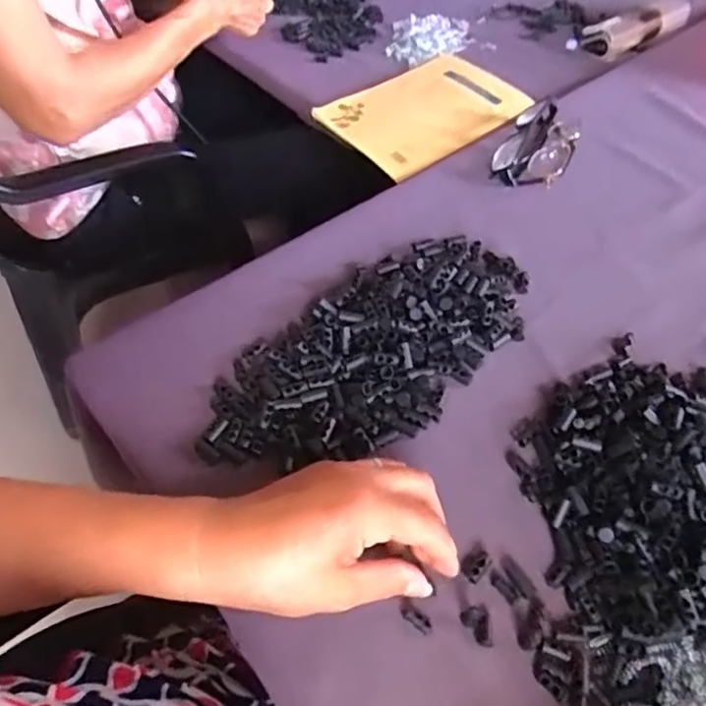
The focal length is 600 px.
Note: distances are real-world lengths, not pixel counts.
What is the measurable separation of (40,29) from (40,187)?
0.14 meters

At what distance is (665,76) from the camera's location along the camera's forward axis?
0.70 metres

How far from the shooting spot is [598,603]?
0.34m

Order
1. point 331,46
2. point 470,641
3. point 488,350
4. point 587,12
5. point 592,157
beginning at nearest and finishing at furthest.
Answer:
point 470,641 < point 488,350 < point 592,157 < point 331,46 < point 587,12

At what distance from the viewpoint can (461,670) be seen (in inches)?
12.61

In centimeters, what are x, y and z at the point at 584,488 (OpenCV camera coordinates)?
(14.4, 8.4, 37.0)

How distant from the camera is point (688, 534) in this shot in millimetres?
340

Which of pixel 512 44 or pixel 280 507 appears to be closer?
pixel 280 507

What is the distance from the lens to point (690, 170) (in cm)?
58.3

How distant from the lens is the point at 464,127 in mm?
631

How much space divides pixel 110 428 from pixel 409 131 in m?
0.43

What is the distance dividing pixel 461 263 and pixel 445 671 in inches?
11.54

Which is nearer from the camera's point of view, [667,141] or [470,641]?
[470,641]

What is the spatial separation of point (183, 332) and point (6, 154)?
0.39 meters

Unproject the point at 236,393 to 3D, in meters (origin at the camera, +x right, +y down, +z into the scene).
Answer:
(-0.080, 0.028, 0.409)

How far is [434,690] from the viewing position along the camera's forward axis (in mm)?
316

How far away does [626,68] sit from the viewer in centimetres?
70.5

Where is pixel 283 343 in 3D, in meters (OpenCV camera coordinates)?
(-0.051, -0.007, 0.434)

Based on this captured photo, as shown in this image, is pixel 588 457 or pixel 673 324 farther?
pixel 673 324

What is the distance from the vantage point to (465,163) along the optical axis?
58.1 cm

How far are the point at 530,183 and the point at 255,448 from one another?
36.6 cm

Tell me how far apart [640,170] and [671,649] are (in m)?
0.44

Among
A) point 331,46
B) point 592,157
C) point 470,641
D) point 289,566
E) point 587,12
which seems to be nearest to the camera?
point 289,566
